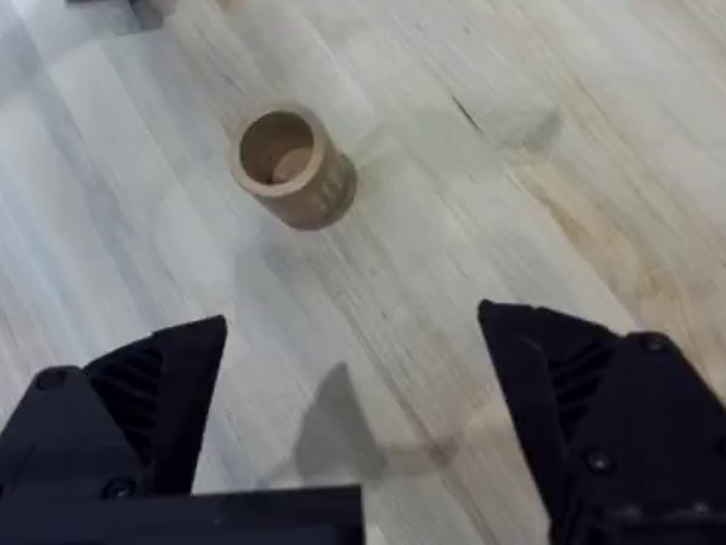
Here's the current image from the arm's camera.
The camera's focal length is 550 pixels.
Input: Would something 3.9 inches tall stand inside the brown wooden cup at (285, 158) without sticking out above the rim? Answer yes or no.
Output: No.
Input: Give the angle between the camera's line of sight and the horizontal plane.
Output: 75°.
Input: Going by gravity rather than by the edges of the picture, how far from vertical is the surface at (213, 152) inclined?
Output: 90°.
